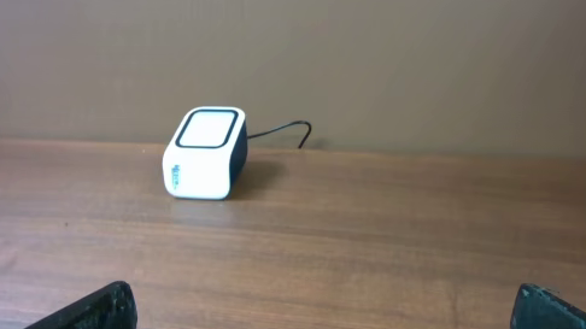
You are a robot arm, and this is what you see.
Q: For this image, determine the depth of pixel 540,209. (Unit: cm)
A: Close to 46 cm.
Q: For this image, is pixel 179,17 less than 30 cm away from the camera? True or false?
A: false
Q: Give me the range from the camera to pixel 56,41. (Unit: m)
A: Estimated at 0.68 m.
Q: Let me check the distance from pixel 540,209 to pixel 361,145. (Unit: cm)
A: It comes to 28 cm.
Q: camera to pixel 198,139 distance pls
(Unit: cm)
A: 53 cm.
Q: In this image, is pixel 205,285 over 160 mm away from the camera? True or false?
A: true
